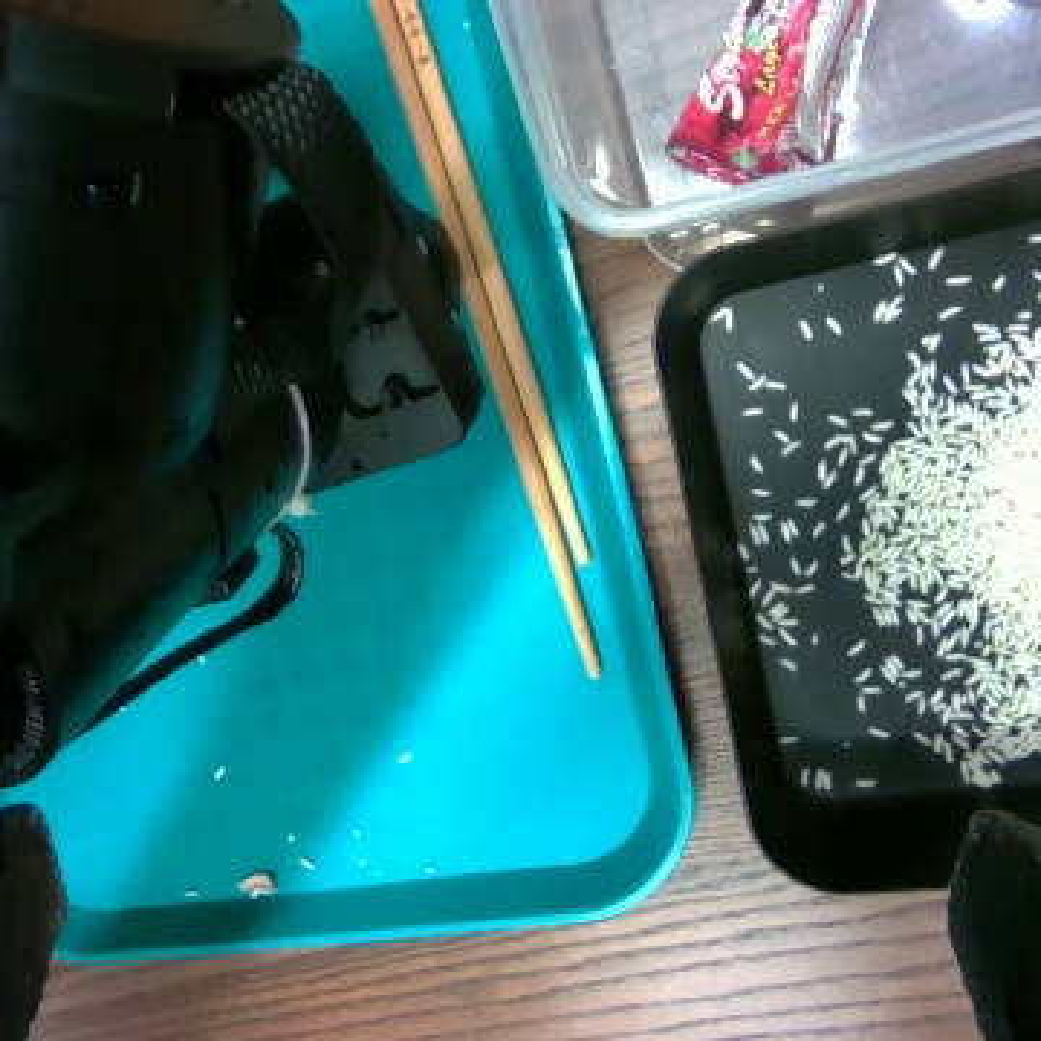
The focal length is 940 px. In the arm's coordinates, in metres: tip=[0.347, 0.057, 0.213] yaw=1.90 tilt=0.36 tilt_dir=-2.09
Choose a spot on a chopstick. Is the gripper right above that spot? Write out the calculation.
Chopstick: at (414, 67)
Going straight down, the gripper lands at: (665, 520)
Offset right in the picture ≈ -0.083 m
Offset up in the picture ≈ 0.141 m
Picture right, in the arm's axes = (cos(yaw), sin(yaw)) = (cos(1.90), sin(1.90)) = (-0.323, 0.946)
Picture up, in the arm's axes = (-sin(yaw), cos(yaw)) = (-0.946, -0.323)
Move = offset right × picture right + offset up × picture up = -0.083 × (-0.323, 0.946) + 0.141 × (-0.946, -0.323) = (-0.107, -0.124) m
Goal = tip + move = (0.347, 0.057) + (-0.107, -0.124) = (0.240, -0.067) m
Distance to move = √((-0.107)² + (-0.124)²) = 0.164 m
Lined up (within 0.02 m)? 0.164 ≥ 0.02, so no
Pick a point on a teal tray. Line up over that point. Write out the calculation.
Teal tray: at (467, 776)
Going straight down, the gripper lands at: (665, 520)
Offset right in the picture ≈ -0.067 m
Offset up in the picture ≈ -0.095 m
Picture right, in the arm's axes = (cos(yaw), sin(yaw)) = (cos(1.90), sin(1.90)) = (-0.323, 0.946)
Picture up, in the arm's axes = (-sin(yaw), cos(yaw)) = (-0.946, -0.323)
Move = offset right × picture right + offset up × picture up = -0.067 × (-0.323, 0.946) + (-0.095) × (-0.946, -0.323) = (0.112, -0.033) m
Goal = tip + move = (0.347, 0.057) + (0.112, -0.033) = (0.459, 0.024) m
Distance to move = √(0.112² + (-0.033)²) = 0.117 m
Lined up already (within 0.02 m)? 0.117 ≥ 0.02, so no
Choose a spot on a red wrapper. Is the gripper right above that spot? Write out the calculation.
Red wrapper: at (744, 140)
Going straight down, the gripper lands at: (665, 520)
Offset right in the picture ≈ 0.020 m
Offset up in the picture ≈ 0.111 m
Picture right, in the arm's axes = (cos(yaw), sin(yaw)) = (cos(1.90), sin(1.90)) = (-0.323, 0.946)
Picture up, in the arm's axes = (-sin(yaw), cos(yaw)) = (-0.946, -0.323)
Move = offset right × picture right + offset up × picture up = 0.020 × (-0.323, 0.946) + 0.111 × (-0.946, -0.323) = (-0.111, -0.017) m
Goal = tip + move = (0.347, 0.057) + (-0.111, -0.017) = (0.236, 0.040) m
Distance to move = √((-0.111)² + (-0.017)²) = 0.112 m
Lined up (within 0.02 m)? 0.112 ≥ 0.02, so no
